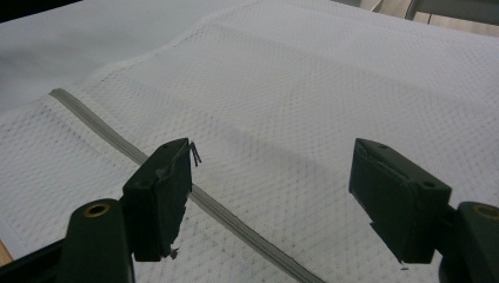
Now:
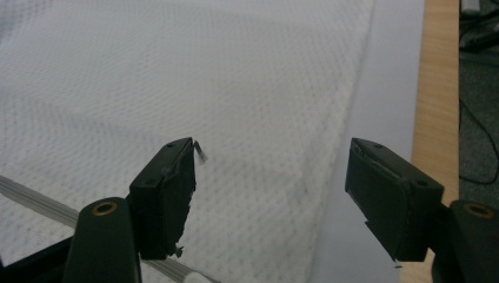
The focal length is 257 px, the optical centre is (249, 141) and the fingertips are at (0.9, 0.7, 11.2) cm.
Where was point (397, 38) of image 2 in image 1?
out of view
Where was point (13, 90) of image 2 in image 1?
[186, 102]
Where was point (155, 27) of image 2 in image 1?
[303, 73]
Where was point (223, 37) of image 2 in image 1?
[369, 92]
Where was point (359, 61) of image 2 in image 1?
out of view
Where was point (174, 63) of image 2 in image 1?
[323, 104]
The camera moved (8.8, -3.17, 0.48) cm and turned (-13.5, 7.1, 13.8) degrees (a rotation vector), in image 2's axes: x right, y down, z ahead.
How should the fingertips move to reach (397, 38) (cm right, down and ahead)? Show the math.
In image 1: out of view, so can't triangulate
Depth by eye ≈ 23.6 cm
Right of the camera ≈ 13.8 cm
Down from the camera ≈ -9.5 cm
From the fingertips = (right, down, depth) - fingertips = (13.8, -9.5, 23.6) - (0.9, 0.7, 11.2) = (12.9, -10.2, 12.4) cm
Between the fingers? no
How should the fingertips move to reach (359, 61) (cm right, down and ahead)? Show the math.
In image 1: out of view, so can't triangulate
Depth by eye ≈ 22.3 cm
Right of the camera ≈ 9.7 cm
Down from the camera ≈ -6.9 cm
From the fingertips = (right, down, depth) - fingertips = (9.7, -6.9, 22.3) - (0.9, 0.7, 11.2) = (8.8, -7.6, 11.1) cm
Between the fingers? no
